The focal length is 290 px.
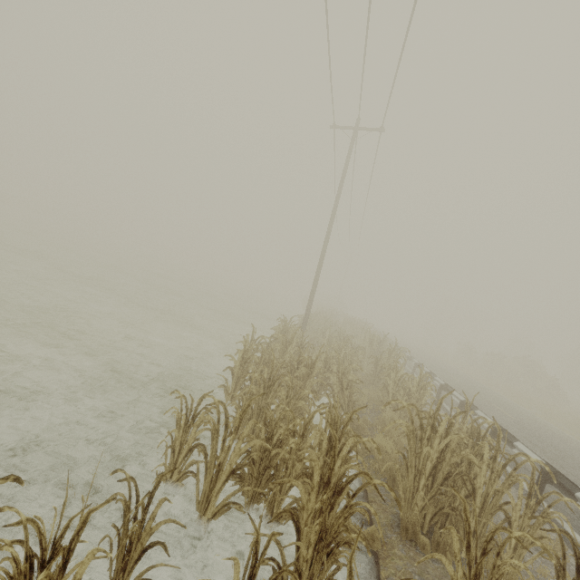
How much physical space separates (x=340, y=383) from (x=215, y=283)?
3413 centimetres

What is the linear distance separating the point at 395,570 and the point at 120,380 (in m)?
6.09

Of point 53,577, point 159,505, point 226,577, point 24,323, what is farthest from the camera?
point 24,323

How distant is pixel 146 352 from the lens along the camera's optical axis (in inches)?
338

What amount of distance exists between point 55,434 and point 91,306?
816cm

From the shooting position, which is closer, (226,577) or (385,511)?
(226,577)

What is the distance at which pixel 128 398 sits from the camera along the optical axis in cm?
593

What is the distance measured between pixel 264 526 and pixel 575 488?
18.8 ft

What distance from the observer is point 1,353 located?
19.9ft

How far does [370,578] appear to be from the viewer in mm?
3484

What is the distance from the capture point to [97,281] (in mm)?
16359

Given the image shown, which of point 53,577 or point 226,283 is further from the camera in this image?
point 226,283

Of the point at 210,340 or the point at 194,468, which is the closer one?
the point at 194,468

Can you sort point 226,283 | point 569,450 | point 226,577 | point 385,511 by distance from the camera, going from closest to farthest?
point 226,577
point 385,511
point 569,450
point 226,283

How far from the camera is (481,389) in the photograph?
1902 centimetres

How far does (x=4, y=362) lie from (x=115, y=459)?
3.66 m

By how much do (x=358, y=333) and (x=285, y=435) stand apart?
1488 cm

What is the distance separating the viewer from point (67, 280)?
14297mm

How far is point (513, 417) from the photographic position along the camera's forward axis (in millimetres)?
13195

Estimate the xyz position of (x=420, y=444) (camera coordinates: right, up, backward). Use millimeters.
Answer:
(1887, -2227, -4180)

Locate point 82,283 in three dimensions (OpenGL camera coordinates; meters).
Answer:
(-10.55, 0.35, -14.77)

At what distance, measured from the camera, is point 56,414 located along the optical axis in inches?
189
